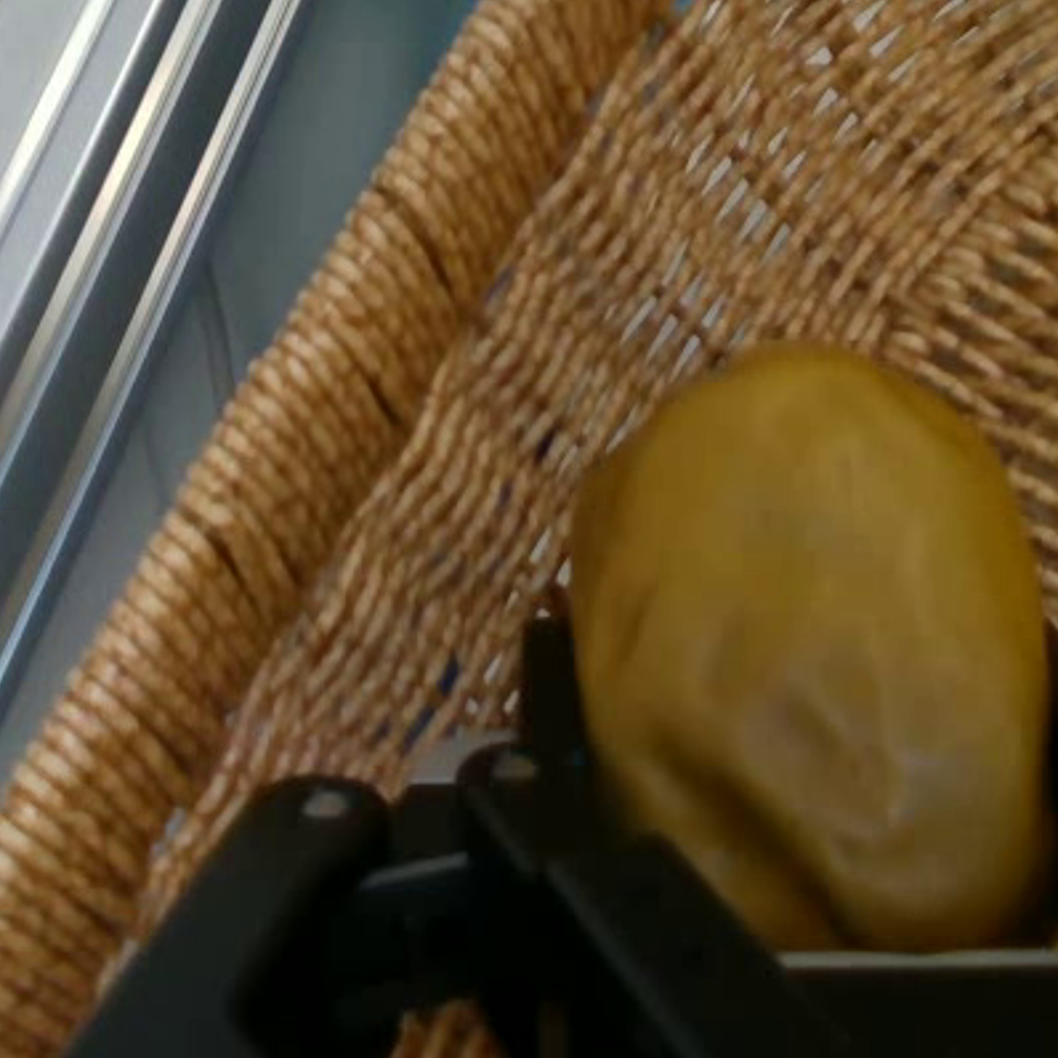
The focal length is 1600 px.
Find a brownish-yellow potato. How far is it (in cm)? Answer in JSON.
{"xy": [812, 626], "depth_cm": 14.7}
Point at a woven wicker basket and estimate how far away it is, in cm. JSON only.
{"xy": [958, 91], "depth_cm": 23.6}
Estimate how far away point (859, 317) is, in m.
0.231
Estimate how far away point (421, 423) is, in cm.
19.7
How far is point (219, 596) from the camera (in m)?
0.179
